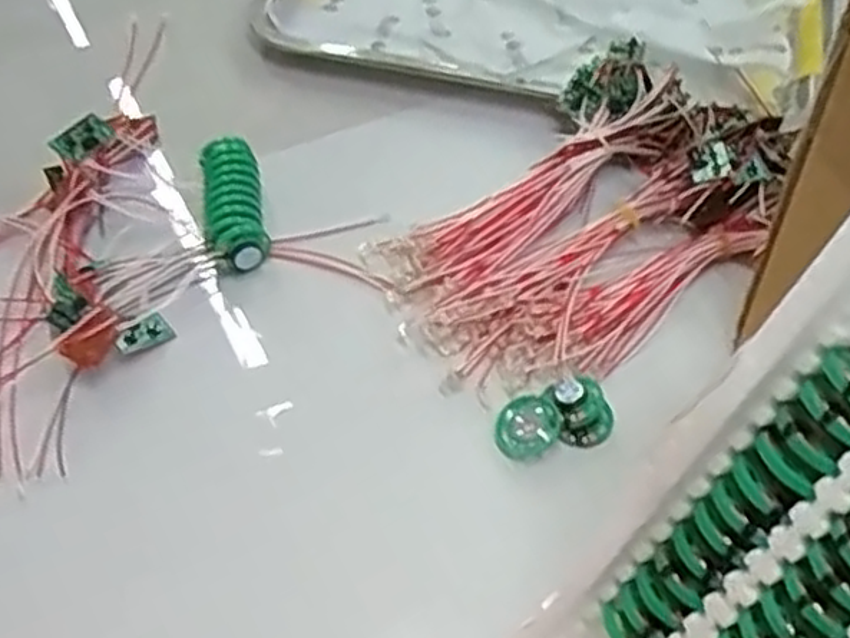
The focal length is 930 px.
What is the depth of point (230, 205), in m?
0.469
